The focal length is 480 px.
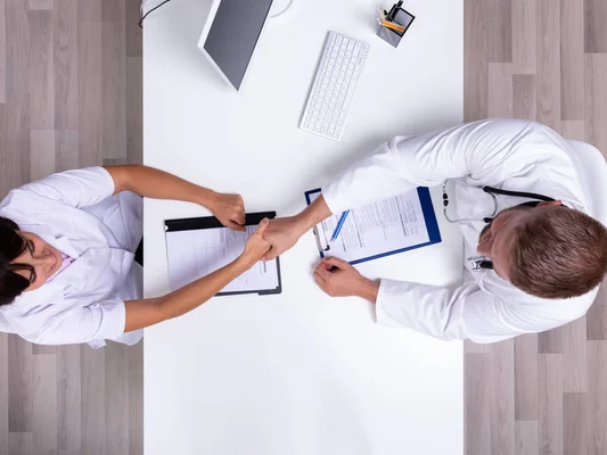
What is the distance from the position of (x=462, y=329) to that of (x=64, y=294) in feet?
3.74

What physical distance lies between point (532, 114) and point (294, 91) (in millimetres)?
1339

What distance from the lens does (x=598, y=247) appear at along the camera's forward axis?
3.44 ft

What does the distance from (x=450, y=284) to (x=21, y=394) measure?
1.96 metres

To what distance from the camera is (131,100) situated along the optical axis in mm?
2205

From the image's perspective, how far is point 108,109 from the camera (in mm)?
2202

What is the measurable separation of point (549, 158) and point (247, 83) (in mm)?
856

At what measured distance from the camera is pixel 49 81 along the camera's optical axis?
2195mm

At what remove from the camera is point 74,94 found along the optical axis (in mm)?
2199

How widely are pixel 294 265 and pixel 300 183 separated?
0.25 m

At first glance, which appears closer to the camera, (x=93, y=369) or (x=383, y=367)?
(x=383, y=367)

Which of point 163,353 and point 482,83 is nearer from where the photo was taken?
point 163,353

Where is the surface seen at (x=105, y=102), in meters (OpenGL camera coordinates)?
(-0.93, 0.58, -2.20)

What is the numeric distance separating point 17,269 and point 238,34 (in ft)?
2.68

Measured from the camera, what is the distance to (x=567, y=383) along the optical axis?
86.1 inches

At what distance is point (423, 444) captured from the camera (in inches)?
56.3

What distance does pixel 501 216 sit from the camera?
1197 millimetres

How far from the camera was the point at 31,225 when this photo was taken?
1301mm

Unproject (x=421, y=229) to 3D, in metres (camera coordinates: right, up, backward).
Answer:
(0.35, -0.01, -1.44)

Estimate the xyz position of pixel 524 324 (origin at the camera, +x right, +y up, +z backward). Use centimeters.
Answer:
(58, -26, -128)

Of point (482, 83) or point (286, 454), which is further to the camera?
point (482, 83)
